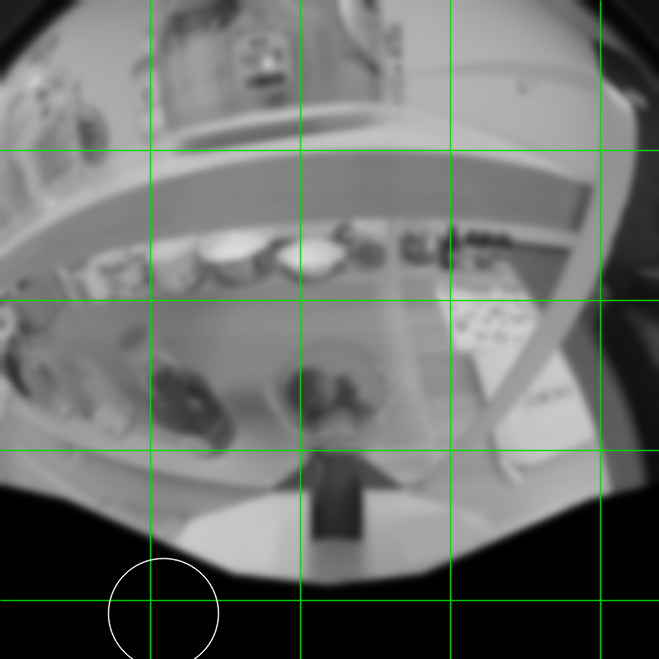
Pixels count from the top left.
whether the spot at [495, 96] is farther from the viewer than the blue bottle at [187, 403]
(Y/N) Y
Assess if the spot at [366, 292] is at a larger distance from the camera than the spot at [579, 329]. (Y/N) N
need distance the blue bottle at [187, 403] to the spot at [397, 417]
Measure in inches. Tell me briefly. approx 5.1in
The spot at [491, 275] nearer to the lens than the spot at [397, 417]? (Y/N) N
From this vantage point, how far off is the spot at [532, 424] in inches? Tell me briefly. Depth: 11.8in.
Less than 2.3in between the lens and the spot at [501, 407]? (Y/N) N
